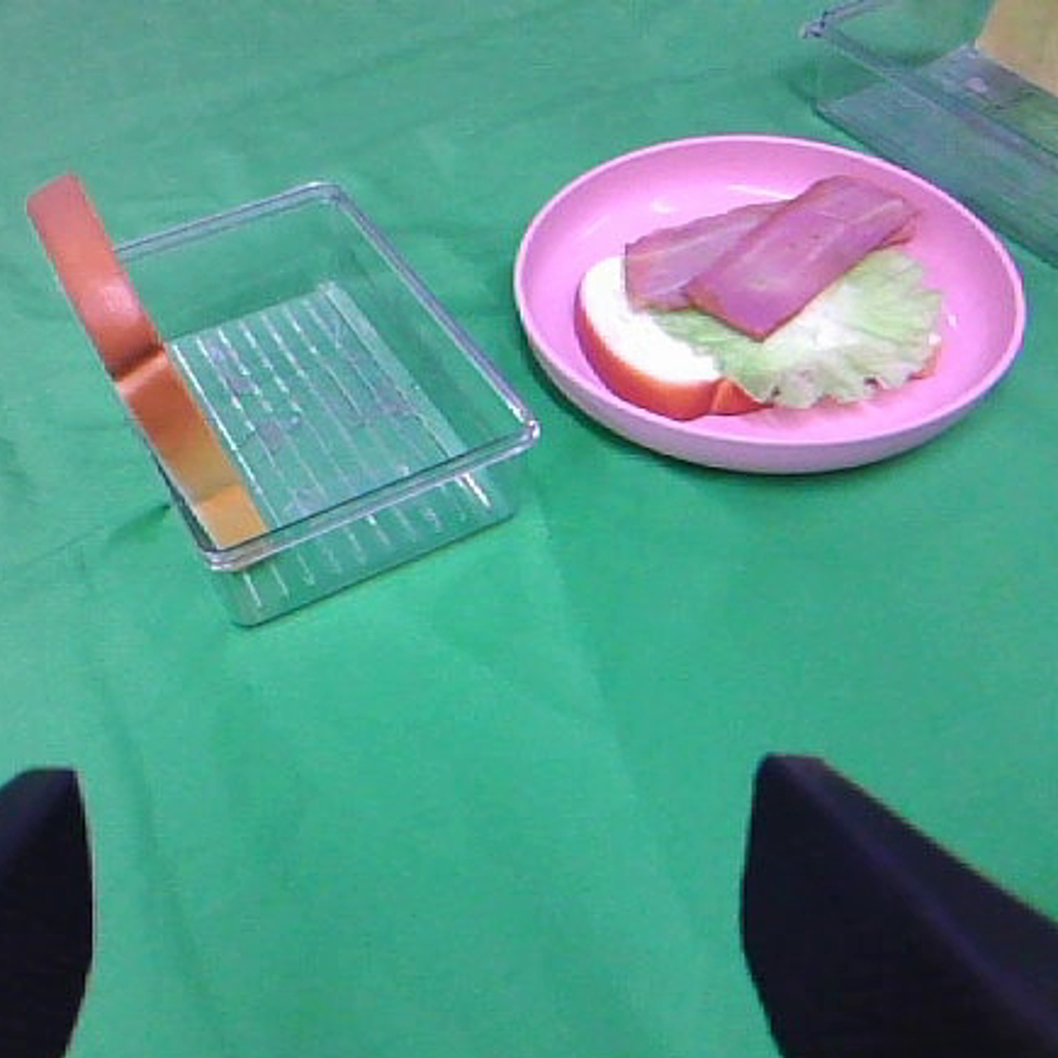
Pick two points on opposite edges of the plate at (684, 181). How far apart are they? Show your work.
Actual span: about 20.8 cm
Edges: (513, 283), (1022, 325)
Span in pixels = sqrt((1022 - 513)^2 + (325 - 283)^2) = 511 px
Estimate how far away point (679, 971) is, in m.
0.355
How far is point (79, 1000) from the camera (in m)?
0.117
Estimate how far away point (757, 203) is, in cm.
58.0
